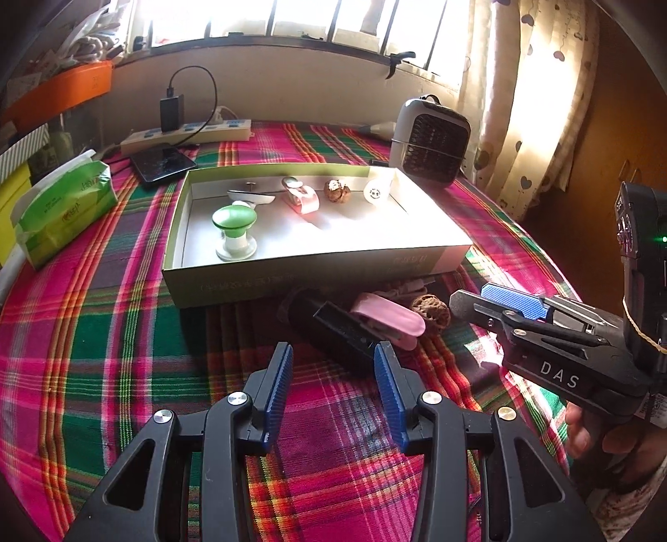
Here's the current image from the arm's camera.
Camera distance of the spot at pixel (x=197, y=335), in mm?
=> 141 millimetres.
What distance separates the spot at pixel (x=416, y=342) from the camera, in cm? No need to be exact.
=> 16 centimetres.
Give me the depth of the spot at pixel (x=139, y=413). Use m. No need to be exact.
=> 0.10 metres.
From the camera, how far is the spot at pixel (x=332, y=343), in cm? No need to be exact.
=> 14 centimetres.
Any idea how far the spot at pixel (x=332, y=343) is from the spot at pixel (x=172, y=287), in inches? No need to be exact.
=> 4 inches.
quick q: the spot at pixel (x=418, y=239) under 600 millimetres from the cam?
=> Yes.
